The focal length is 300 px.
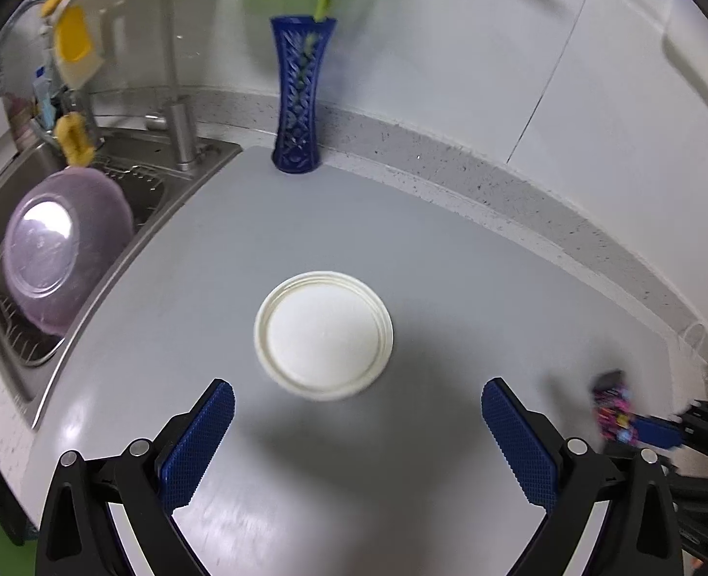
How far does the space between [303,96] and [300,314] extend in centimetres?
20.6

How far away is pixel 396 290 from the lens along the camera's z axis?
0.818 feet

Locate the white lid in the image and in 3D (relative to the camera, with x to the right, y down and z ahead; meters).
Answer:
[324,335], at (-0.021, 0.034, 0.208)

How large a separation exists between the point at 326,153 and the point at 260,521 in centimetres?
37.5

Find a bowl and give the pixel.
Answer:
(67, 248)

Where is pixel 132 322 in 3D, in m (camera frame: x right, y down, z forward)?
(-0.183, 0.026, 0.196)

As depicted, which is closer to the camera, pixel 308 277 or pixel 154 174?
pixel 308 277

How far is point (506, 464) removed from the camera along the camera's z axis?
17.8 centimetres

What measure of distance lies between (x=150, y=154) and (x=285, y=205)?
0.830 ft

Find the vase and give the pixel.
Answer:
(300,95)

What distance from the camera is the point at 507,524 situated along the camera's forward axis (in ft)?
0.493

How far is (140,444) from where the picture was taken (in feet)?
0.204

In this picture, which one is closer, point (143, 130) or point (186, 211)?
point (186, 211)

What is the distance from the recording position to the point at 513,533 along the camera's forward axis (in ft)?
0.477

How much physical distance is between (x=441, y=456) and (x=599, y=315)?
10.81 inches

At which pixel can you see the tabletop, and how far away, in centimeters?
[405, 243], 27.9 centimeters

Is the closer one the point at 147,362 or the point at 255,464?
the point at 255,464

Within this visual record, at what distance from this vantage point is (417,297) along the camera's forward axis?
248 mm

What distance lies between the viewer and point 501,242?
0.304 m

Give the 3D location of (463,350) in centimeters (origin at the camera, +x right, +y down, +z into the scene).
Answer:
(8.9, 5.0, 22.8)

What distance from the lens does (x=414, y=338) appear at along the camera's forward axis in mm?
227
